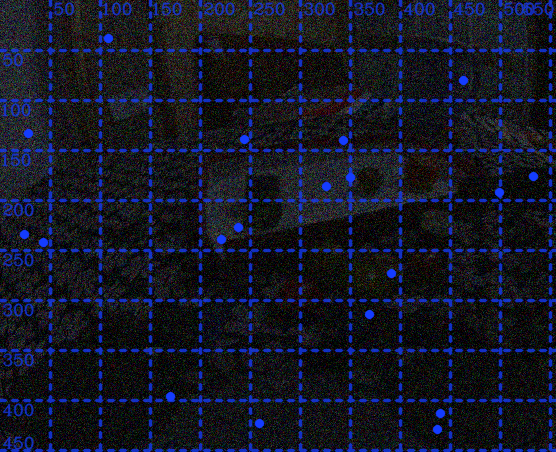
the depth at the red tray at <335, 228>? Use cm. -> 21.0 cm
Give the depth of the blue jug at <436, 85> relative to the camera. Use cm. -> 50.1 cm
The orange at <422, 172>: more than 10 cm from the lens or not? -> yes
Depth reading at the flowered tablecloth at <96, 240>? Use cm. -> 26.6 cm
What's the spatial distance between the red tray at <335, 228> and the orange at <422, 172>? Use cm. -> 16.9 cm
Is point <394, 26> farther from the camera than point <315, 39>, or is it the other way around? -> point <394, 26>
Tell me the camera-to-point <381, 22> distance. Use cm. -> 270.8 cm
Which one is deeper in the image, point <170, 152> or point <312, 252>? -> point <170, 152>
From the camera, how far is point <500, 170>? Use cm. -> 36.2 cm
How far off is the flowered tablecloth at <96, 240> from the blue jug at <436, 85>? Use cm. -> 68.4 cm
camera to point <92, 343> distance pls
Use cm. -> 6.9 cm
